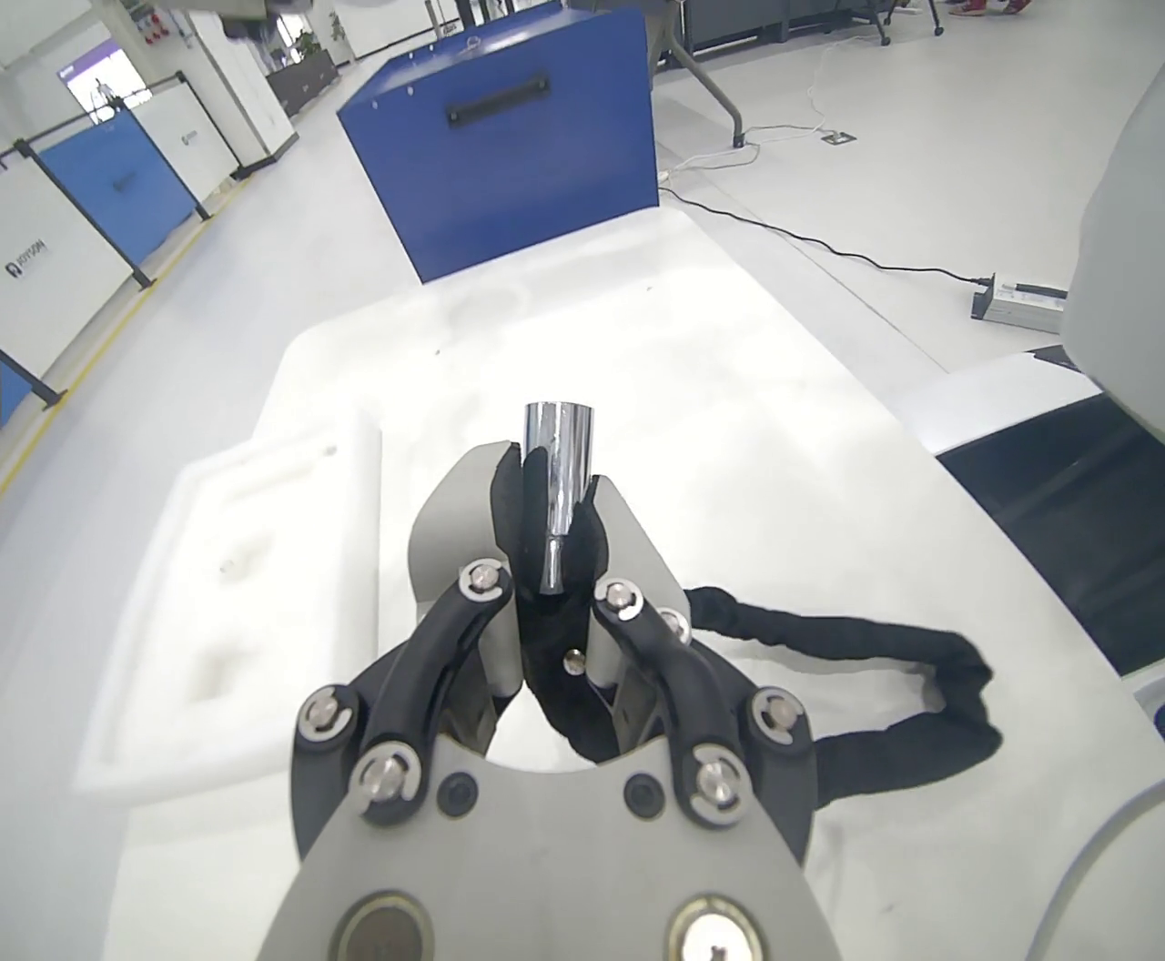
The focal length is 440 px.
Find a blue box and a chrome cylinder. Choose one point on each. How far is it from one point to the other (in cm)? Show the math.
Blue box: pixel (508, 135), depth ≈ 56.9 cm
Chrome cylinder: pixel (558, 483), depth ≈ 11.8 cm
Offset across the image ≈ 48.1 cm
Depth offset = 56.9 − 11.8 = 45.1 cm
Distance = √(offset across the image² + depth offset²) = √(48.1² + 45.1²) = 65.9 cm
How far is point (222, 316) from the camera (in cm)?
240.2
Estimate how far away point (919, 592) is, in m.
0.236
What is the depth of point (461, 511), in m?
0.103
